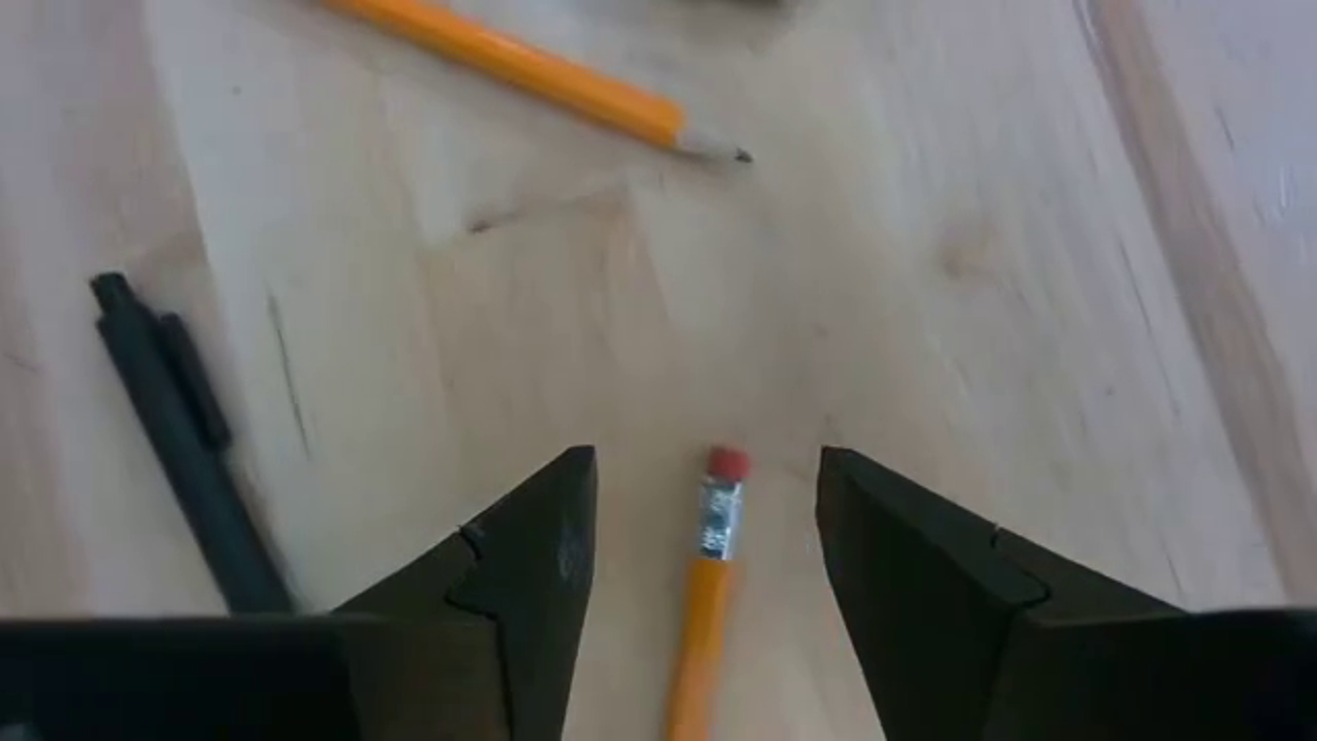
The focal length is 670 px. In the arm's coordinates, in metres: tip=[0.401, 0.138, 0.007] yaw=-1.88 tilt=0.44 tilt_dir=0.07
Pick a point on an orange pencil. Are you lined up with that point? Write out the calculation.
Orange pencil: pixel (702, 587)
Spot straight below the gripper: (725, 470)
Offset right in the picture ≈ -0.004 m
Offset up in the picture ≈ -0.021 m
Picture right, in the arm's axes = (cos(yaw), sin(yaw)) = (cos(-1.88), sin(-1.88)) = (-0.304, -0.953)
Picture up, in the arm's axes = (-sin(yaw), cos(yaw)) = (0.953, -0.304)
Move = offset right × picture right + offset up × picture up = -0.004 × (-0.304, -0.953) + (-0.021) × (0.953, -0.304) = (-0.019, 0.010) m
New position = tip + move = (0.401, 0.138) + (-0.019, 0.010) = (0.382, 0.148) m
Length of the move = √((-0.019)² + 0.010²) = 0.021 m
Lined up (within 0.02 m)? 0.021 ≥ 0.02, so no
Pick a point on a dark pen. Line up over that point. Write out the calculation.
Dark pen: pixel (178, 445)
Spot straight below the gripper: (725, 470)
Offset right in the picture ≈ -0.108 m
Offset up in the picture ≈ 0.003 m
Picture right, in the arm's axes = (cos(yaw), sin(yaw)) = (cos(-1.88), sin(-1.88)) = (-0.304, -0.953)
Picture up, in the arm's axes = (-sin(yaw), cos(yaw)) = (0.953, -0.304)
Move = offset right × picture right + offset up × picture up = -0.108 × (-0.304, -0.953) + 0.003 × (0.953, -0.304) = (0.036, 0.102) m
New position = tip + move = (0.401, 0.138) + (0.036, 0.102) = (0.437, 0.240) m
Length of the move = √(0.036² + 0.102²) = 0.108 m
Lined up already (within 0.02 m)? 0.108 ≥ 0.02, so no
